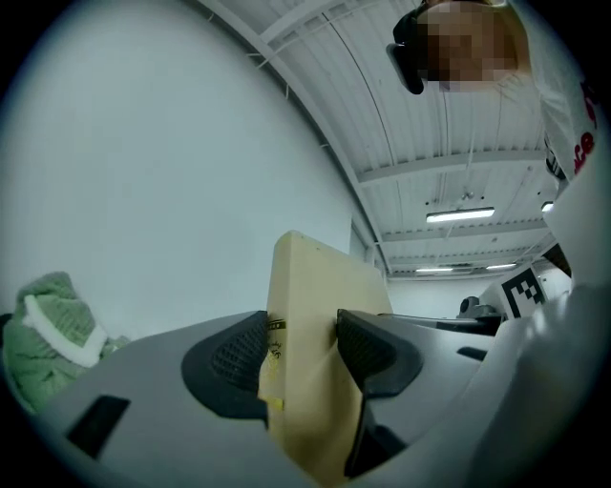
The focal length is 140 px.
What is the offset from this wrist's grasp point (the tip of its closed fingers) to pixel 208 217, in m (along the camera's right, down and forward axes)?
(-0.426, -0.160, 0.459)

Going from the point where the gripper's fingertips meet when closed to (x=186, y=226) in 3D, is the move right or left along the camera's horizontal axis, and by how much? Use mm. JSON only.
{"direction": "left", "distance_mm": 483}

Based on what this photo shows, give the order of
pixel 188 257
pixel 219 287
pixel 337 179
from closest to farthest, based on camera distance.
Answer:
pixel 188 257, pixel 219 287, pixel 337 179

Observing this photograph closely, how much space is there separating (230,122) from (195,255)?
0.763 metres

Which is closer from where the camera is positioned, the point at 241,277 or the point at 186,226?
the point at 186,226

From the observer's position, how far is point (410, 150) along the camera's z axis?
1.322m

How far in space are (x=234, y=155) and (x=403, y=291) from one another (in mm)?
6247

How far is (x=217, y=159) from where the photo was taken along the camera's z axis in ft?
1.954

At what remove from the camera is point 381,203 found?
7.523 feet

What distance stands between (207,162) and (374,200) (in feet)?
8.033

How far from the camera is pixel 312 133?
1.361 meters

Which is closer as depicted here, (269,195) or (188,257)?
(188,257)

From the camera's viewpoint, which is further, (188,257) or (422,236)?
(422,236)

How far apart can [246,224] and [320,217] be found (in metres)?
0.768

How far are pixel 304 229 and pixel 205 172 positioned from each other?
761mm

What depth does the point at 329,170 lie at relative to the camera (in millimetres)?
1599

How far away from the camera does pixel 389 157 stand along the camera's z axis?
151.9 centimetres

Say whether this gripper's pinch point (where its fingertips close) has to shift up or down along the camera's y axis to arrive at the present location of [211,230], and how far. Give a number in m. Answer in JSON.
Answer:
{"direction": "up", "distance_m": 0.104}

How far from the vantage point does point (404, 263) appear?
3.931m

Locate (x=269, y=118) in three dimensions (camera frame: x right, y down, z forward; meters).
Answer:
(-0.248, -0.938, 0.875)

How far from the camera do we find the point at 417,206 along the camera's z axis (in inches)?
81.80

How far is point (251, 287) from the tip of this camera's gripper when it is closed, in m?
0.691

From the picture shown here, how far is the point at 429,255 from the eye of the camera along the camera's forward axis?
137.20 inches

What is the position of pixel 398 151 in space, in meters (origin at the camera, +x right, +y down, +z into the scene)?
(1.189, -1.124, 1.398)

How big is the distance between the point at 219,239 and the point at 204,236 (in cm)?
6.7

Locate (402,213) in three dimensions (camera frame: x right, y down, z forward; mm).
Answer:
(1893, -525, 2368)

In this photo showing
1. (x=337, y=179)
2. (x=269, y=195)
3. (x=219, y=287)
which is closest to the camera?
(x=219, y=287)
